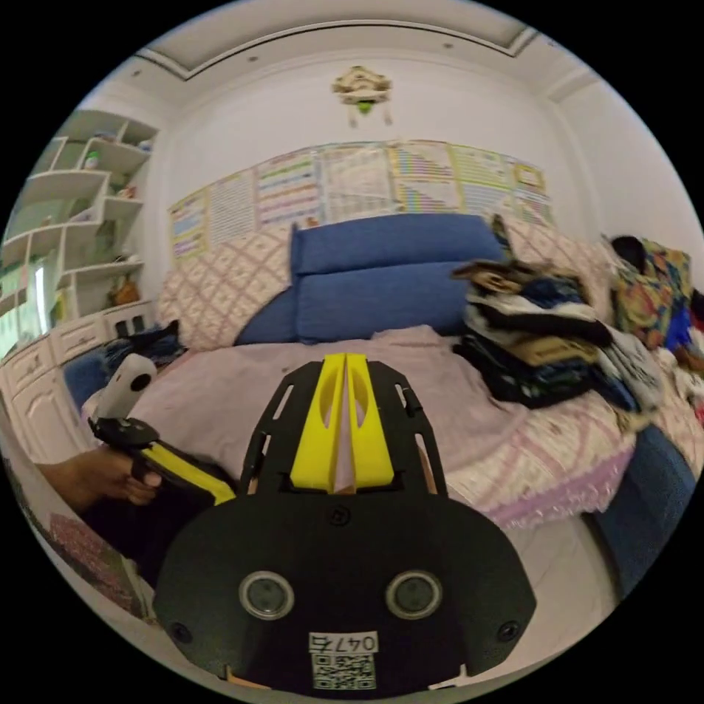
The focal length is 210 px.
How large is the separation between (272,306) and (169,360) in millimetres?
923

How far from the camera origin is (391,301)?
46.07 inches

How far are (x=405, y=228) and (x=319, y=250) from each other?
1.954 feet

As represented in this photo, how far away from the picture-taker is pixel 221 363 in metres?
1.11

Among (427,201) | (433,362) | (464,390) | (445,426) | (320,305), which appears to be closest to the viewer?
(445,426)

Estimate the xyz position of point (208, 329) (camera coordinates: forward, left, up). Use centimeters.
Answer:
(130.2, 104.7, 17.1)

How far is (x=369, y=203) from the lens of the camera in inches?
62.39

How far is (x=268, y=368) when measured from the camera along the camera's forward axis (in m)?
0.96

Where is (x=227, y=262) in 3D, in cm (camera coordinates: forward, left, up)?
(129.0, 91.0, 66.4)

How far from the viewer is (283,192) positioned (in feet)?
5.18

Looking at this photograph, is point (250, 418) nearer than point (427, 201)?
Yes

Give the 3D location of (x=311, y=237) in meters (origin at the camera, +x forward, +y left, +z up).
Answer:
(1.327, 0.287, 0.810)

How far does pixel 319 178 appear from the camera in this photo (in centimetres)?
152.4

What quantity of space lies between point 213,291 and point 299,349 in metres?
0.82

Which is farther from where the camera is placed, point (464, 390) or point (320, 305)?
point (320, 305)

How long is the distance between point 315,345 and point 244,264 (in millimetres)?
775

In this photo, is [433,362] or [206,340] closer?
[433,362]

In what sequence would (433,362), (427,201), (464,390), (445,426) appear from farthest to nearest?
(427,201), (433,362), (464,390), (445,426)

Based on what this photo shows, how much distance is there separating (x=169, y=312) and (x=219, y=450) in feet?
5.26

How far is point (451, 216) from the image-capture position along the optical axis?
4.084 feet

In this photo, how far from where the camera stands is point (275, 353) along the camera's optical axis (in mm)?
1230

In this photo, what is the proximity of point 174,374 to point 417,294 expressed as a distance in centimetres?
158.5

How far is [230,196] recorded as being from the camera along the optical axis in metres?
1.58
